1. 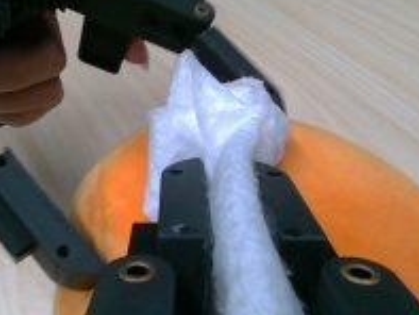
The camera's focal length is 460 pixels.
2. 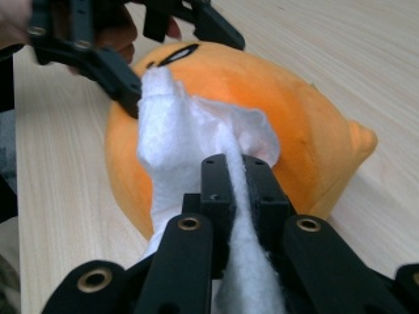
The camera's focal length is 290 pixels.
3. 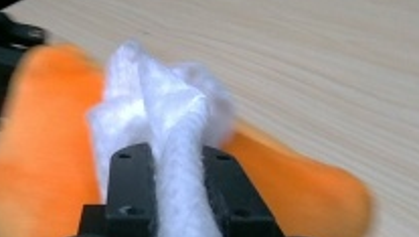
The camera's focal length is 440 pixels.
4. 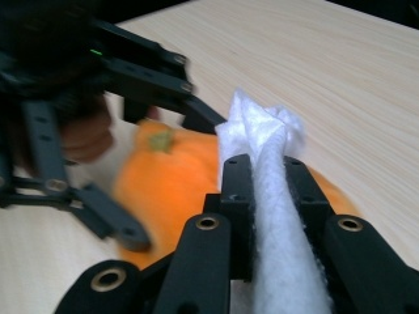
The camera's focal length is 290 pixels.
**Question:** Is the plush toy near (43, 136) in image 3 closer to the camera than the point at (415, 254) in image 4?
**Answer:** Yes

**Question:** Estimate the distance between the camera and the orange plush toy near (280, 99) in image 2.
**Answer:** About 111 millimetres

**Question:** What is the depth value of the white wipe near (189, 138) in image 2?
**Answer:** About 99 millimetres

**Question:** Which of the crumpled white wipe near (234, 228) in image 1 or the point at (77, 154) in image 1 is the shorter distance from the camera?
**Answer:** The crumpled white wipe near (234, 228) in image 1

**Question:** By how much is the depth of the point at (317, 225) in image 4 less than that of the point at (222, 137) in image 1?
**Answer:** 40 millimetres

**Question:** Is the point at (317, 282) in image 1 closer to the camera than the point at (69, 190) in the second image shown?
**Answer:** Yes

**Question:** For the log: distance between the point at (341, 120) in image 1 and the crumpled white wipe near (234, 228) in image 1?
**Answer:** About 218 millimetres

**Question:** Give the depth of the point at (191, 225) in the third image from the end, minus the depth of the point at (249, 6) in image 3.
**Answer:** -384 millimetres

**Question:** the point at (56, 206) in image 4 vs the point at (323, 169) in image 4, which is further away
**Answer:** The point at (323, 169) in image 4

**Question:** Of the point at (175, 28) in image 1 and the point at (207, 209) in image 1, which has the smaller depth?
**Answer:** The point at (207, 209) in image 1

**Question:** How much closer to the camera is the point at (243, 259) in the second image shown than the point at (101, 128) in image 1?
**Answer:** 224 millimetres

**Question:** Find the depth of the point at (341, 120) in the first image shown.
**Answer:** About 284 millimetres

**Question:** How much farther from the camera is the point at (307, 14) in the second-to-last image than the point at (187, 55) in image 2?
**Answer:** 275 millimetres

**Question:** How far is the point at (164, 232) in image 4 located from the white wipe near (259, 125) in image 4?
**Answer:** About 66 millimetres

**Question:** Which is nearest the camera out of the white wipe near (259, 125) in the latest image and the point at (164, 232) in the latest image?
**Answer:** The point at (164, 232) in the latest image

